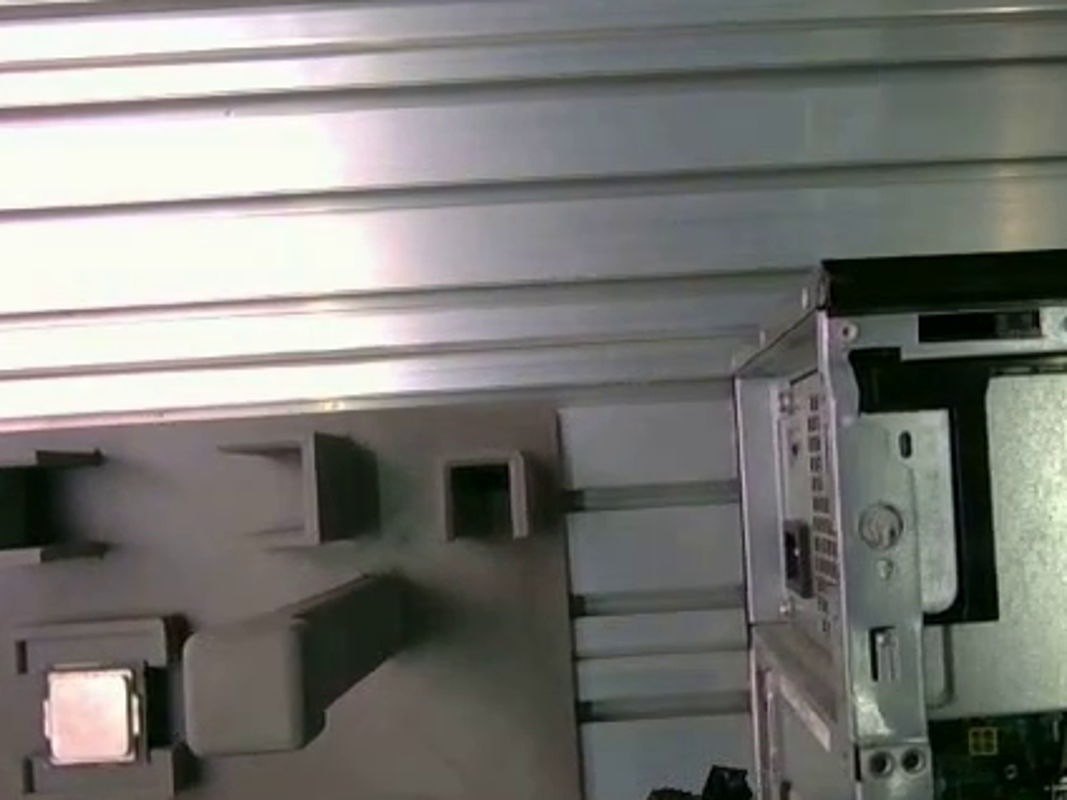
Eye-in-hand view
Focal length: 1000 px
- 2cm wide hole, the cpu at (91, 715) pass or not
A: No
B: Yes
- A
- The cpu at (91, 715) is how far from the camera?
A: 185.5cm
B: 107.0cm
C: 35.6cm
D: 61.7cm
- C
